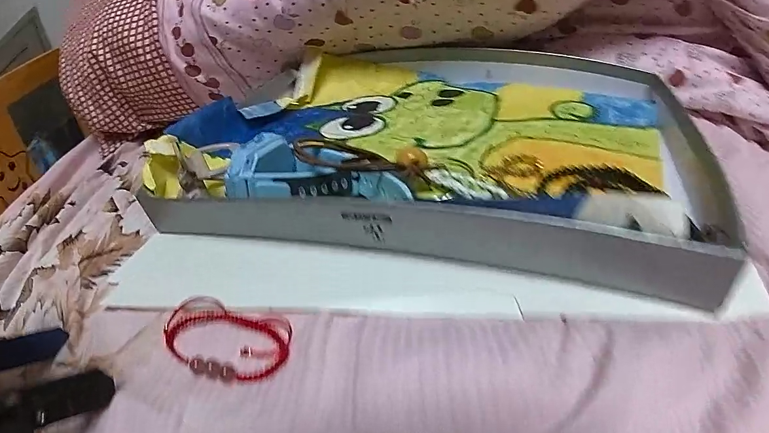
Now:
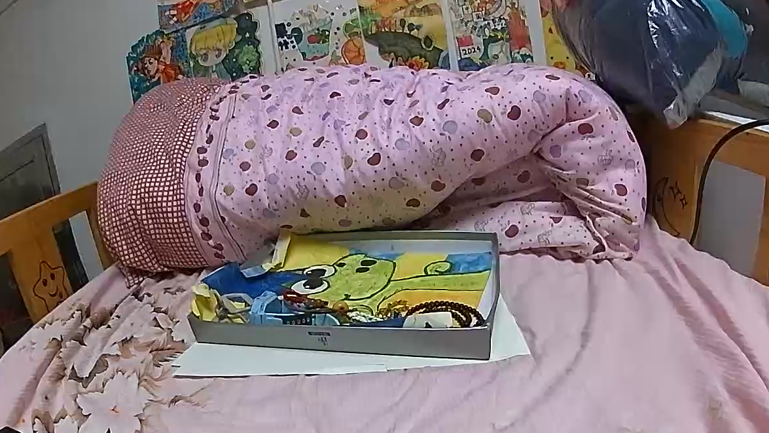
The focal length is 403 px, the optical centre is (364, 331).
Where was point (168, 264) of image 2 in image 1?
[151, 119]
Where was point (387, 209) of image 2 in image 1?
[482, 13]
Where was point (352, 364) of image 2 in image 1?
[441, 291]
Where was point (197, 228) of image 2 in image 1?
[180, 60]
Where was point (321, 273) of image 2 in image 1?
[371, 107]
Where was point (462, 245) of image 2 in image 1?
[603, 83]
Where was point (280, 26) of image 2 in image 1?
out of view
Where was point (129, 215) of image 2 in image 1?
[90, 65]
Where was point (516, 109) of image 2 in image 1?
out of view
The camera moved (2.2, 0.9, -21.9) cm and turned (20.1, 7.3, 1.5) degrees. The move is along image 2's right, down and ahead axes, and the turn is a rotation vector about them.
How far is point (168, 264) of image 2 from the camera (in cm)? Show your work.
In image 1: (151, 119)
Lens distortion: too large to triangulate
Estimated depth: about 65.4 cm
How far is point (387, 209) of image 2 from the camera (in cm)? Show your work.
In image 1: (482, 13)
Lens distortion: too large to triangulate
Estimated depth: about 54.3 cm
